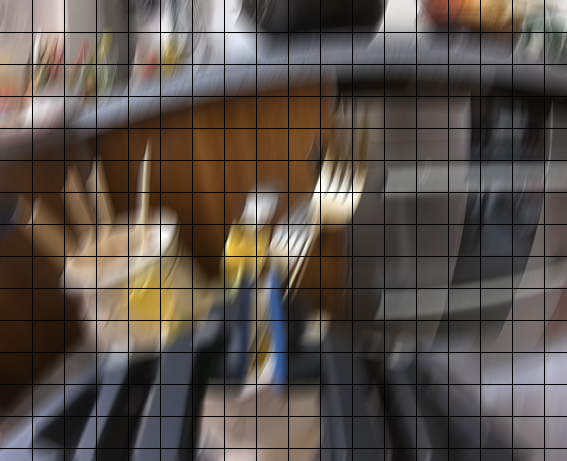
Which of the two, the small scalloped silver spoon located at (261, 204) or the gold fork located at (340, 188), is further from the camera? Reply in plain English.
The small scalloped silver spoon is further.

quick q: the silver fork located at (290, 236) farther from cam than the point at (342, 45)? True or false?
False.

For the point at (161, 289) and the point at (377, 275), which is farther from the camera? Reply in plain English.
the point at (377, 275)

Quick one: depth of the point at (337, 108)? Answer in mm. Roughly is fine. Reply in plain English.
Somewhere near 347 millimetres.

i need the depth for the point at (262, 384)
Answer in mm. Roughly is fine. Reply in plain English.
The depth is 105 millimetres.

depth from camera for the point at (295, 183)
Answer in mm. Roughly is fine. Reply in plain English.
It's roughly 402 millimetres from the lens.

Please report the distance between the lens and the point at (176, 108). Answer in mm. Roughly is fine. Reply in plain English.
371 millimetres from the camera.

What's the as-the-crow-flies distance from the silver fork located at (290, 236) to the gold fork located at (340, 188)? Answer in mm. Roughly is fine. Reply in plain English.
Roughly 37 millimetres.

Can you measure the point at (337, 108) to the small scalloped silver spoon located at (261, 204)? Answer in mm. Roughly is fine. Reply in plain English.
My estimate is 246 millimetres.

